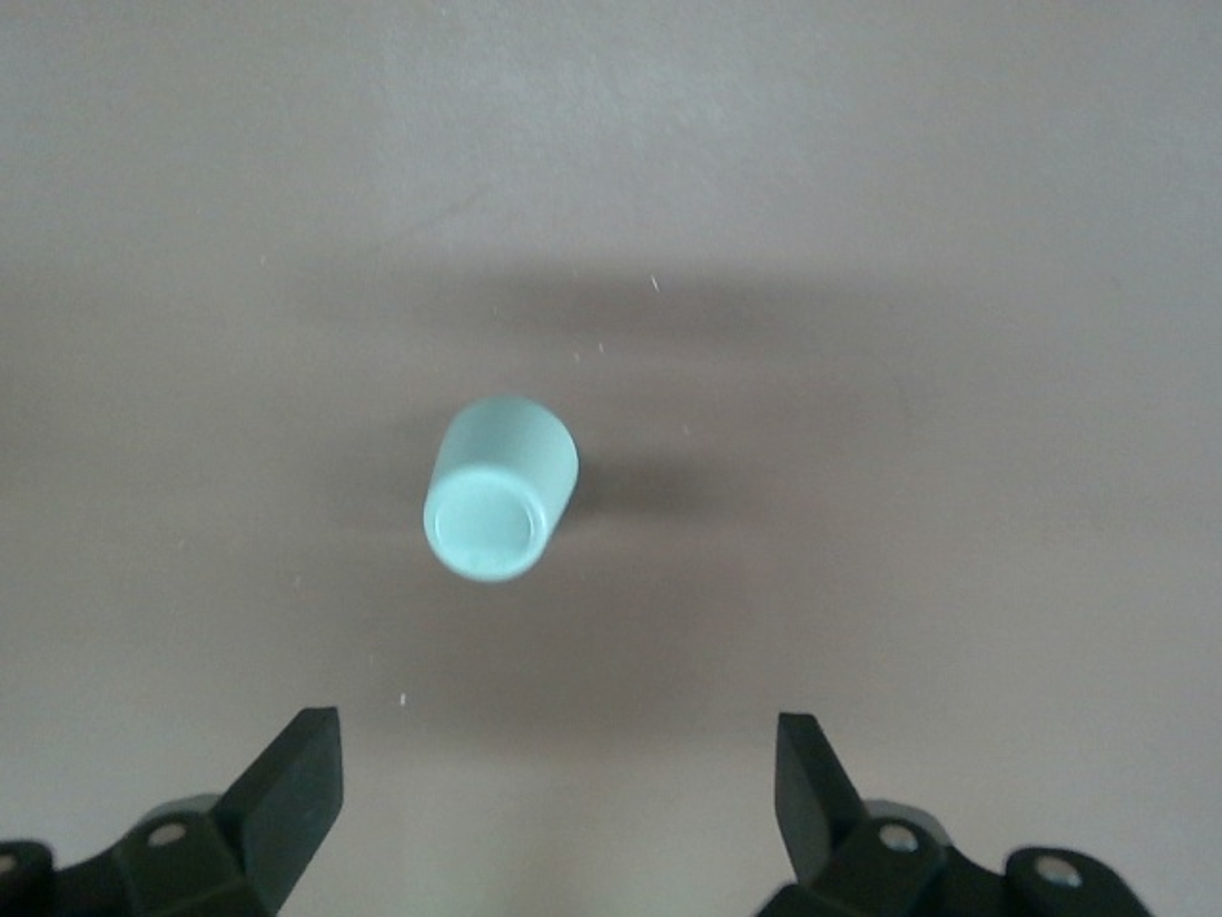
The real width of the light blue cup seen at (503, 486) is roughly 6.3 cm.
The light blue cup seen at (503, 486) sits 32.0 cm from the camera.
